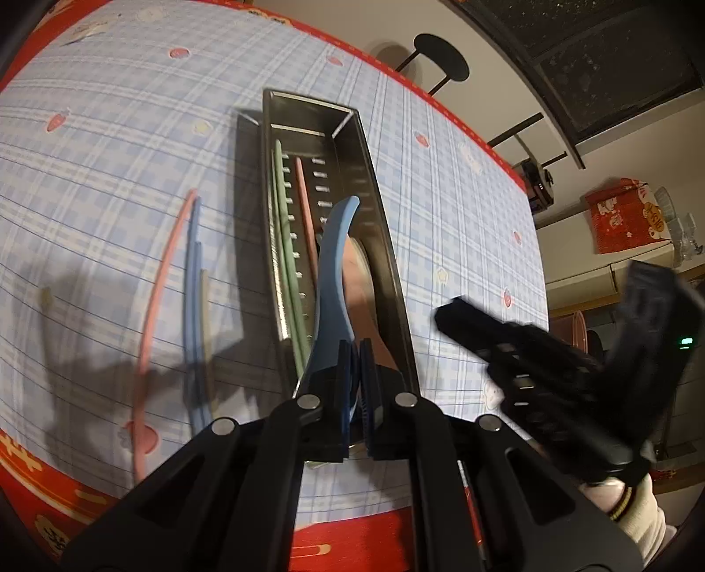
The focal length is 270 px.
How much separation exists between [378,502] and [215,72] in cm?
46.2

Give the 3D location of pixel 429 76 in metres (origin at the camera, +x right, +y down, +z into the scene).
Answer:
(0.343, -0.923, 0.924)

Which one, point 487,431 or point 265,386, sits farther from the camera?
point 265,386

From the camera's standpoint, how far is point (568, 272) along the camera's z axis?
4.383ft

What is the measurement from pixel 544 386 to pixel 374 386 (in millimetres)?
92

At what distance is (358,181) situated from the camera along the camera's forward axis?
0.746 ft

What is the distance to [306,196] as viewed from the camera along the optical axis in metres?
0.223

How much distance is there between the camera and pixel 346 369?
9.7 cm

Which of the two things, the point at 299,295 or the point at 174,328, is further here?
the point at 299,295

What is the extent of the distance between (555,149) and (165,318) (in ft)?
5.906

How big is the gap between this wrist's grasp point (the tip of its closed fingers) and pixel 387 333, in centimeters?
7.9

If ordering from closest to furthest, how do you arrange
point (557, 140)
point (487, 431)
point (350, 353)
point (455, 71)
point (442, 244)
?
point (487, 431) < point (350, 353) < point (442, 244) < point (455, 71) < point (557, 140)

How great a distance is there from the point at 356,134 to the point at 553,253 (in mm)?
1845

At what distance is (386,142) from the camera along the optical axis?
11.98 inches

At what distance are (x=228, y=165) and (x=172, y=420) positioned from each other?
0.644 feet

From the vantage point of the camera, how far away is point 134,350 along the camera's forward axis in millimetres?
128

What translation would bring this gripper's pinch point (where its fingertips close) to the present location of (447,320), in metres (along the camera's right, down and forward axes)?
(0.055, -0.012, 0.021)

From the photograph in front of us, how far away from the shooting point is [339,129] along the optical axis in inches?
9.79

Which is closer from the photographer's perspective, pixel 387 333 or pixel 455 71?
pixel 387 333

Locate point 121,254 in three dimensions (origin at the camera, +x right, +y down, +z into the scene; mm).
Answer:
(-158, -19, 135)

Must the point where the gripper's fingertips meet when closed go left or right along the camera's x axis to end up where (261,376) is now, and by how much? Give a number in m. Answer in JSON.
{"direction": "left", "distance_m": 0.063}

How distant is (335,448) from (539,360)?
0.481ft

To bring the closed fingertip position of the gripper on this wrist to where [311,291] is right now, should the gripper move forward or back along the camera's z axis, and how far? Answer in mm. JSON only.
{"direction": "forward", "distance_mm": 76}

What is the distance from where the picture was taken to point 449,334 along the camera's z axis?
0.149 metres

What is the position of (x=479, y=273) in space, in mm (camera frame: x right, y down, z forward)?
(171, -12, 341)

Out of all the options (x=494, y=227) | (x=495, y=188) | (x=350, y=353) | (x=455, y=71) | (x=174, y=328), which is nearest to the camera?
(x=350, y=353)

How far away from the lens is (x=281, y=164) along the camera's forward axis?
0.707 feet
